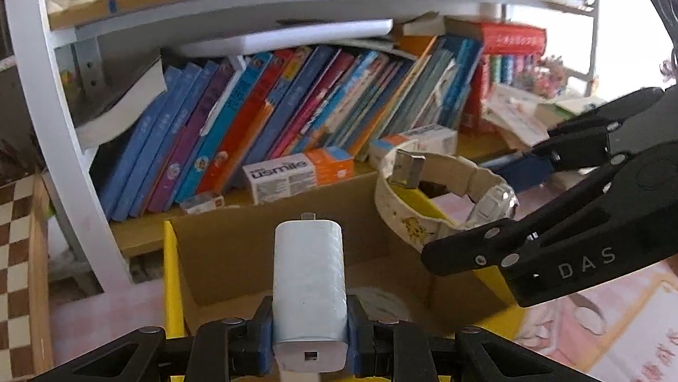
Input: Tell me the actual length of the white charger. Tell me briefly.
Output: Around 0.056 m long.
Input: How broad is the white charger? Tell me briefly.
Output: Roughly 0.024 m.
